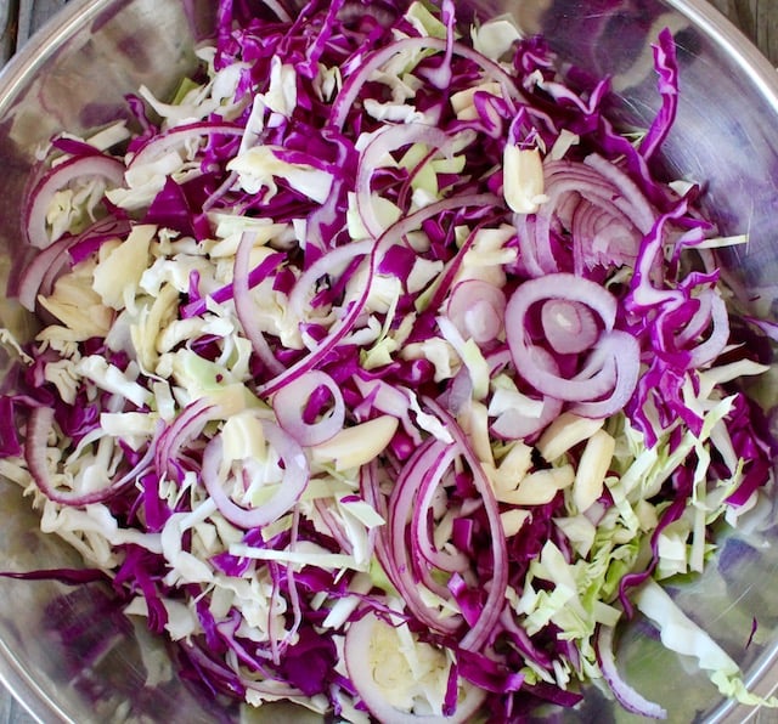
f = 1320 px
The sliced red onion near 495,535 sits three hundred eighty-five millimetres from the camera.
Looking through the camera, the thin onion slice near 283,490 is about three hundred eighty-one millimetres away.
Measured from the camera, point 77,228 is four hundred twenty-three millimetres away.
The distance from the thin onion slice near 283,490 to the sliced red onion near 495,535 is sixty-three millimetres.
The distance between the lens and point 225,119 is four hundred sixteen millimetres.
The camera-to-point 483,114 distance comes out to four hundred one millimetres.
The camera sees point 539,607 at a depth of three hundred eighty-nine millimetres.
